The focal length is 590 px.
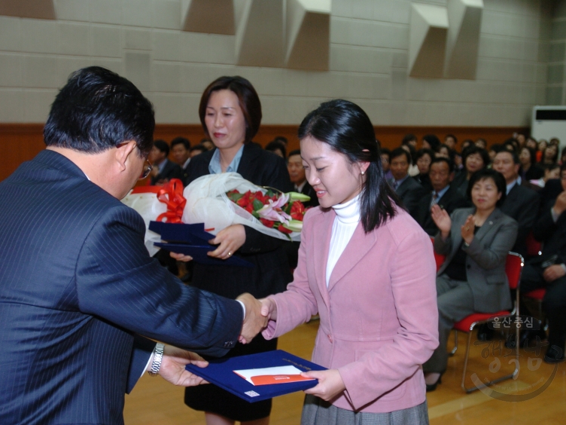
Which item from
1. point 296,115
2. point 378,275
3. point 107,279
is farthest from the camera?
point 296,115

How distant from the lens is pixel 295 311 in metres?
1.72

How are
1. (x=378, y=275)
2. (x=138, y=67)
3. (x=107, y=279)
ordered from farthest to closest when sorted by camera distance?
(x=138, y=67) > (x=378, y=275) > (x=107, y=279)

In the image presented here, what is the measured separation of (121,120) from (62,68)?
6.98 meters

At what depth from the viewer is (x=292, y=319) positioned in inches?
67.3

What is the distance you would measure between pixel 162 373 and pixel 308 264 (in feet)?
1.67

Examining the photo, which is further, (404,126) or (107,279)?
(404,126)

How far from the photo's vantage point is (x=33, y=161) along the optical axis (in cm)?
118

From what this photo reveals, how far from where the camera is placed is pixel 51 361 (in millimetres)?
1056

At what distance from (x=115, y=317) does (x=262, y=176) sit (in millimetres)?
1319

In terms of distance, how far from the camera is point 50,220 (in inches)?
41.2

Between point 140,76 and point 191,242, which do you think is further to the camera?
point 140,76

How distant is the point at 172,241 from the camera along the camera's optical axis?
2.09 meters

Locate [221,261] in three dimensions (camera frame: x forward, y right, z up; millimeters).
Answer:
(2107, -221, -178)

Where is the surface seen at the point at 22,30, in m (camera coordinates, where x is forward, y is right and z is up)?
(7.14, -3.21, 2.23)

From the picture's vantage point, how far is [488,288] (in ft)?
11.9

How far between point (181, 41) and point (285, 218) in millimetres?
6720

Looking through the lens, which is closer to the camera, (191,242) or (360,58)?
(191,242)

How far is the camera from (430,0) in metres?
10.5

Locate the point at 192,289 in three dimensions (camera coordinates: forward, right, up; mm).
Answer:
(1280, -199, -169)

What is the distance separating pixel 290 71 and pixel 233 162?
283 inches

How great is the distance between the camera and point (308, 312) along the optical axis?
176 centimetres

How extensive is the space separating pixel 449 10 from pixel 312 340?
8.26m
